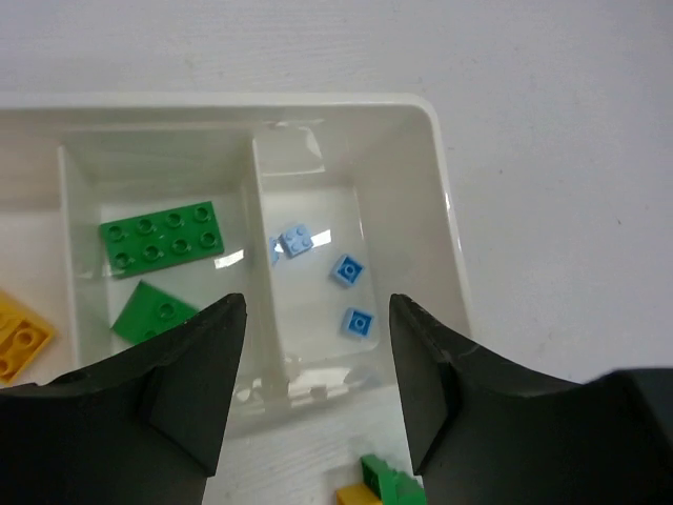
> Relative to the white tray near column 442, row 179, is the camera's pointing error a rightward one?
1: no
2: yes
1
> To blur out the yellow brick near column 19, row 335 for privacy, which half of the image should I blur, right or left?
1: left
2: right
1
